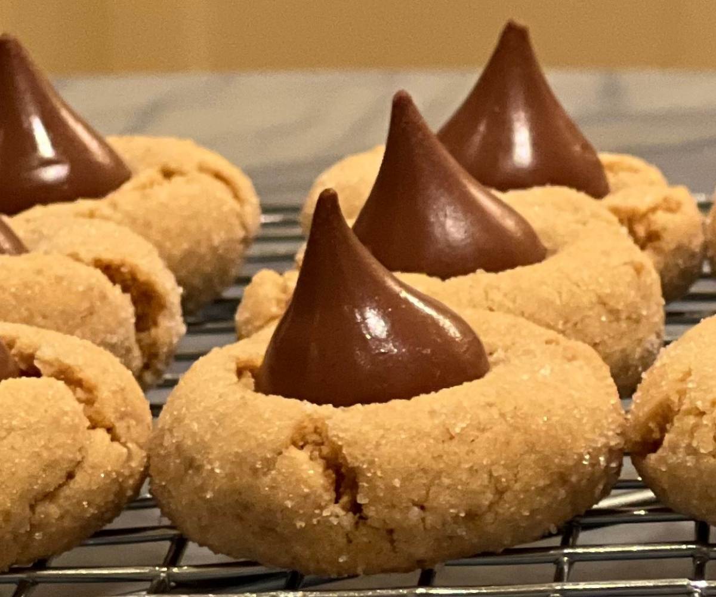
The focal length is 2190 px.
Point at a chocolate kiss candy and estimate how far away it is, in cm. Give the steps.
Pixel: (362, 329)
Opposite edges: (293, 294), (476, 378)
Size in the image = √((476 - 293)² + (378 - 294)²) = 201 px
Actual size ≈ 2.0 cm
Distance from the camera = focal length · actual size / size in the image = 2190 · 2.0 / 201 = 21.8 cm
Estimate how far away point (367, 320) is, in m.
0.22
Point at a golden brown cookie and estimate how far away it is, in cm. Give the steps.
Pixel: (389, 457)
Opposite edges: (153, 482), (619, 432)
Size in the image = √((619 - 153)² + (482 - 432)²) = 469 px
Actual size ≈ 4.6 cm
Distance from the camera = focal length · actual size / size in the image = 2190 · 4.6 / 469 = 21.5 cm
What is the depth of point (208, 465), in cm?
21.7
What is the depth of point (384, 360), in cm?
21.9
